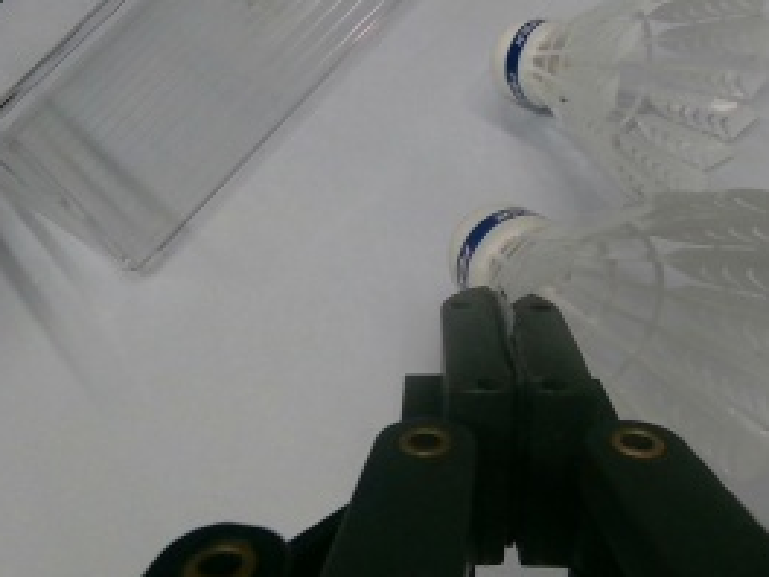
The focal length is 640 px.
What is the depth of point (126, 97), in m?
0.29
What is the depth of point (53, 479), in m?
0.21
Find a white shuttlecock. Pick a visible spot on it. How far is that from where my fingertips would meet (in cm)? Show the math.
Where the fingertips would meet: at (494, 363), depth ≈ 11.2 cm
White shuttlecock: at (645, 71), depth ≈ 19.1 cm
Forward = object depth - fingertip depth = 19.1 - 11.2 = 7.9 cm
Right of the fingertips ≈ 5.2 cm
Down from the fingertips ≈ -8.4 cm
Straight-line distance = √(forward² + right² + down²) = √(7.9² + 5.2² + (-8.4)²) = 12.6 cm
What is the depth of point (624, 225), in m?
0.13
